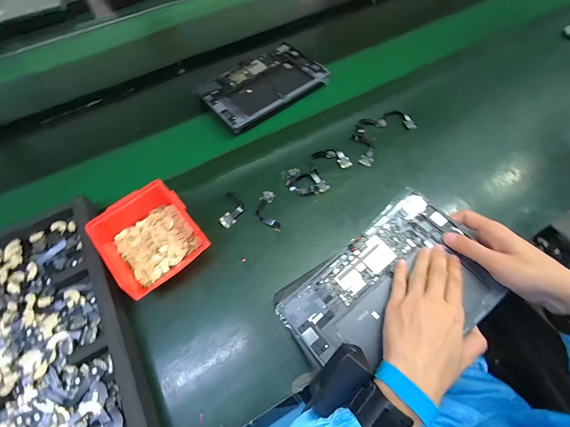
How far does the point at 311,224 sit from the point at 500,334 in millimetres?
575

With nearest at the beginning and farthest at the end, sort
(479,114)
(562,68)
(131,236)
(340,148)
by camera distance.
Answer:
1. (131,236)
2. (340,148)
3. (562,68)
4. (479,114)

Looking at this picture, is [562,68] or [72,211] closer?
[72,211]

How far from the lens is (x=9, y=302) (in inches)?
14.88

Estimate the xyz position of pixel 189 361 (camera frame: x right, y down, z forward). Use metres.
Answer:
(-0.128, 0.196, 0.363)

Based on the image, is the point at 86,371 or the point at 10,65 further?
the point at 10,65

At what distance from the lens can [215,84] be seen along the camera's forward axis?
23.12 inches

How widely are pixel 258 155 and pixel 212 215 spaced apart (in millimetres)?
153

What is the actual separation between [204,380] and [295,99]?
514 mm

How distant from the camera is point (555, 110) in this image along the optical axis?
62.3cm

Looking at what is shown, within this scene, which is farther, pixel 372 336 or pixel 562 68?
pixel 562 68

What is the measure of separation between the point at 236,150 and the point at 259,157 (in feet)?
0.163

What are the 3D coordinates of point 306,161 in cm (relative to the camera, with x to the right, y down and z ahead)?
(3.8, -9.8, 51.3)

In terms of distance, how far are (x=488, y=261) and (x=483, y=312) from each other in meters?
0.061

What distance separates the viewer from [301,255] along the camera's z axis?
422mm

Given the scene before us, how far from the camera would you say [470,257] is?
0.346 m

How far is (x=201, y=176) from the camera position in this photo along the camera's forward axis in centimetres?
49.8

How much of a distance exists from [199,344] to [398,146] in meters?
0.473

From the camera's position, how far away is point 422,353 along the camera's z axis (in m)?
0.274

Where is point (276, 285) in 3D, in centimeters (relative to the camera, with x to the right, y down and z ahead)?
(-1.4, 10.6, 40.4)

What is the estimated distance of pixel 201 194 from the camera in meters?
0.473

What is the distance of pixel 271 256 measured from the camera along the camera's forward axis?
1.390 ft

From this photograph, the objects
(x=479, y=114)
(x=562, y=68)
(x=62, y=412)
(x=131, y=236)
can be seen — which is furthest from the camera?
(x=479, y=114)
